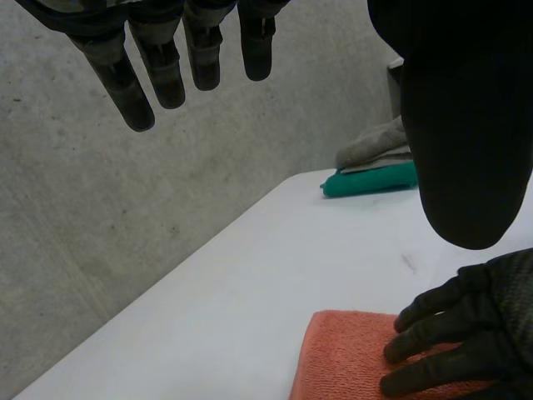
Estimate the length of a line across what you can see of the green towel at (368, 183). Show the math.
True span ≈ 4.5 cm
Opposite edges: (367, 170), (370, 192)
Span in pixels = √((370 − 367)² + (192 − 170)²) = 22 px
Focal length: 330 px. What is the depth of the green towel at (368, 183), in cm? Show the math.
Depth = focal length × true span / span in pixels = 330 × 4.5 / 22 = 67.5 cm
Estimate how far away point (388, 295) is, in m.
0.392
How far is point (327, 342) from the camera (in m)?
0.302
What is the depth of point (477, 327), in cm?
20.3
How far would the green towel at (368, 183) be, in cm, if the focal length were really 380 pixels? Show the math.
Depth = focal length × true span / span in pixels = 380 × 4.5 / 22 = 77.7 cm
